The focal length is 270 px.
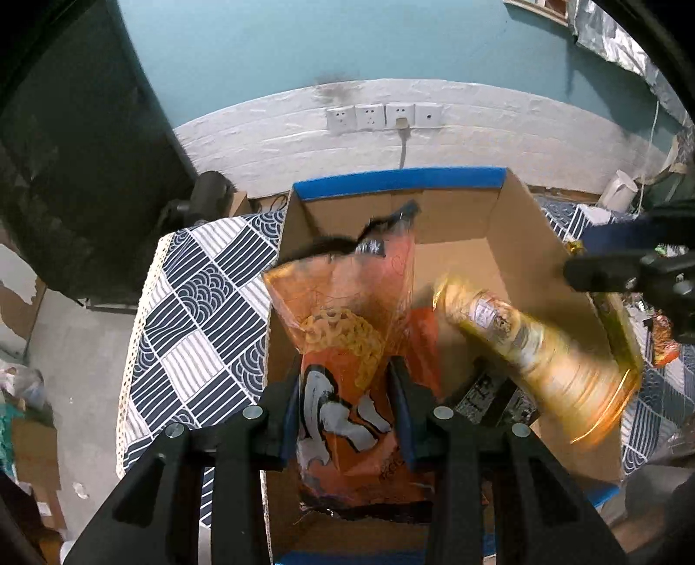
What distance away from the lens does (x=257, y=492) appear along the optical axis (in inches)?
2.01

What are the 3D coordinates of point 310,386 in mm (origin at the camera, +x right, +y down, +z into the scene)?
(-12, 30, 83)

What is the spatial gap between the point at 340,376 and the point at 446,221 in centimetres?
25.4

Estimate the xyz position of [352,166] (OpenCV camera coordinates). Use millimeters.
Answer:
(20, -417, 812)

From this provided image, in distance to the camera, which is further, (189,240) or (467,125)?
(467,125)

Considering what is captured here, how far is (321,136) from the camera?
71.0cm

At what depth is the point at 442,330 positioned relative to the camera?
0.257 meters

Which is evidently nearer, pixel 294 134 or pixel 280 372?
pixel 280 372

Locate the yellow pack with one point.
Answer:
[534, 361]

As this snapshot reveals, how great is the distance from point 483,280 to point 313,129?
676 millimetres

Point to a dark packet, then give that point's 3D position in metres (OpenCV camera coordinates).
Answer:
[491, 396], at (0.116, 0.082, 0.179)

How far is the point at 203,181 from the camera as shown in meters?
0.747

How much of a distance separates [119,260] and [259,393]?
2.008 feet

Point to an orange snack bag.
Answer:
(348, 330)

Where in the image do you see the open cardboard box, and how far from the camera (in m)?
(513, 244), 0.238 m

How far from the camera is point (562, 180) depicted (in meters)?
0.730

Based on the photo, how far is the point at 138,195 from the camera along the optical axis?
21.57 inches

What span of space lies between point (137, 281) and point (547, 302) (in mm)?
905

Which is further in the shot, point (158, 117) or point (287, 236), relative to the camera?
point (158, 117)

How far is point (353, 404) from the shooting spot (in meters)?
0.083

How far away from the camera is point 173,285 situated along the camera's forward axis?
324mm
